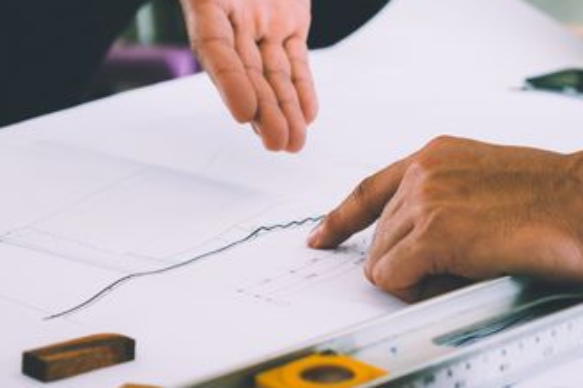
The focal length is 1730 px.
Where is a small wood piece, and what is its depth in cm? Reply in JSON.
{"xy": [77, 356], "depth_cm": 76.0}
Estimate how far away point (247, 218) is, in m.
0.964
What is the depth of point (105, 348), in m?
0.769
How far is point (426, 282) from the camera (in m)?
0.844
